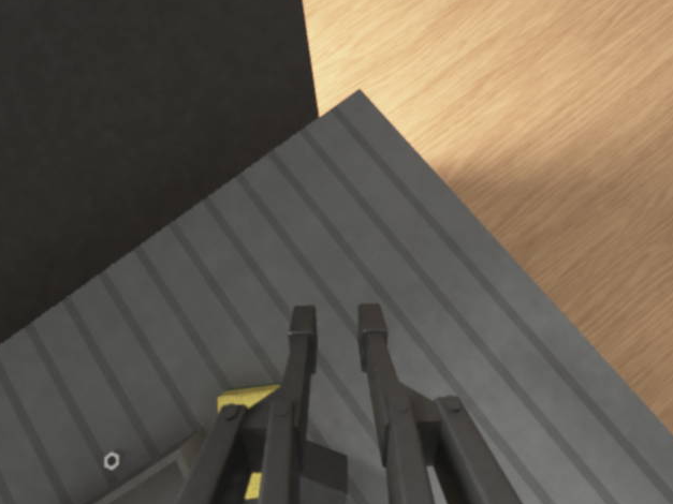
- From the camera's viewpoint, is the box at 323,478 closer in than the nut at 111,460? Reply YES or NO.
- YES
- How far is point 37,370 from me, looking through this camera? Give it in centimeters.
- 32.4 centimeters
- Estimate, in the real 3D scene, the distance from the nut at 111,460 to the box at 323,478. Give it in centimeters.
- 25.2 centimeters
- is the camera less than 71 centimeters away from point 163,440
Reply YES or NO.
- YES
